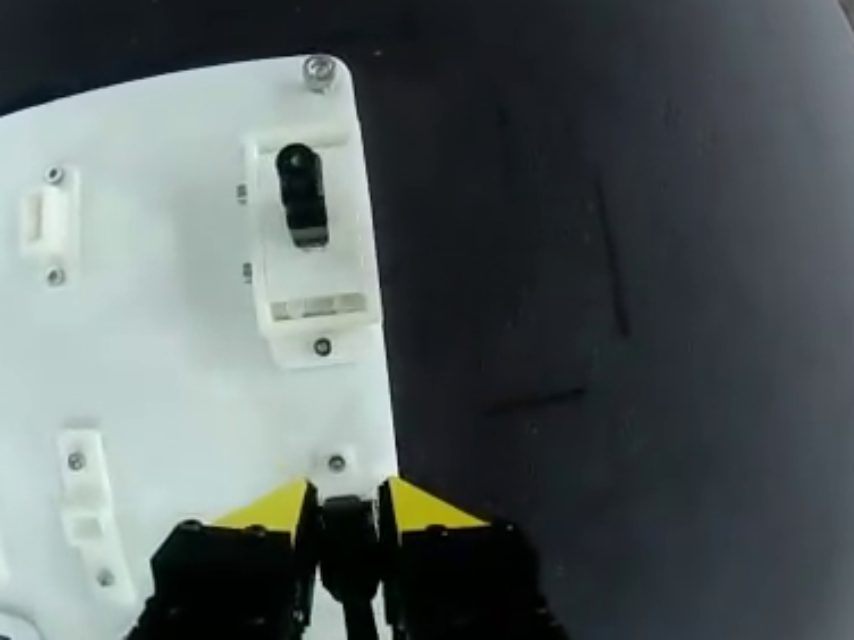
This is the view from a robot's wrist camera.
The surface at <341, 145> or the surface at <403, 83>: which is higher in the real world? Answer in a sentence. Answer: It's the surface at <341, 145>.
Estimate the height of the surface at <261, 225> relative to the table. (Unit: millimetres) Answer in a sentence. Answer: Its height is 28 mm.
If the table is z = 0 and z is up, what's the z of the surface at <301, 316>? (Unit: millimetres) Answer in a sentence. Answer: Its height is 28 mm.
